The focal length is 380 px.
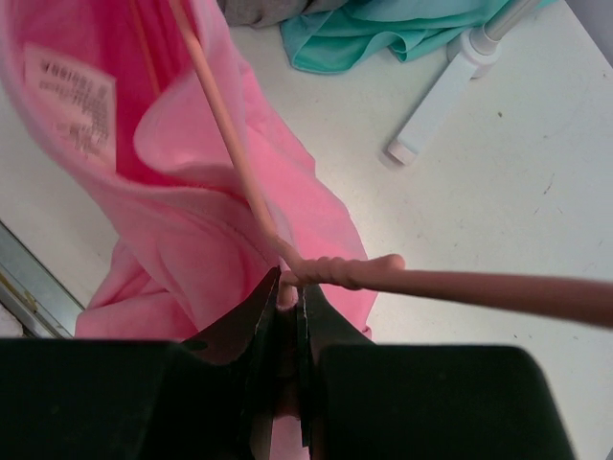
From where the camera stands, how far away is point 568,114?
0.495 m

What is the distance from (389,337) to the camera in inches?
15.12

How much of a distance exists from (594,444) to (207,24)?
584 mm

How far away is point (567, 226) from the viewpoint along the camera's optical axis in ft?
1.545

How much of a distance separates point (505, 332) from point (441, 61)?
0.324 m

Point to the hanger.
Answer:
(460, 286)

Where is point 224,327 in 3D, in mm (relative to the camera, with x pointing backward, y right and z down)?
(-87, -19, 21)

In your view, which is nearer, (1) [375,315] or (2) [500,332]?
(1) [375,315]

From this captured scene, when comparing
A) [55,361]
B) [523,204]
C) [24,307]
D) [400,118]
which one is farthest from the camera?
[523,204]

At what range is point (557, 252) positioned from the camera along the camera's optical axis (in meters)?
0.462

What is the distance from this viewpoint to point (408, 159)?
15.20 inches

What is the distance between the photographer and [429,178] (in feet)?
1.382

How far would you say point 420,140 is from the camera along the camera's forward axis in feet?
1.308

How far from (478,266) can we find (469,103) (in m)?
0.197

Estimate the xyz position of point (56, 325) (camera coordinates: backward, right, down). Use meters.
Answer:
(-0.305, -0.205, 0.074)

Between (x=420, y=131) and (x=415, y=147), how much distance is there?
20 mm

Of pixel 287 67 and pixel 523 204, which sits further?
pixel 523 204

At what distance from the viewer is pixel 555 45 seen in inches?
19.76
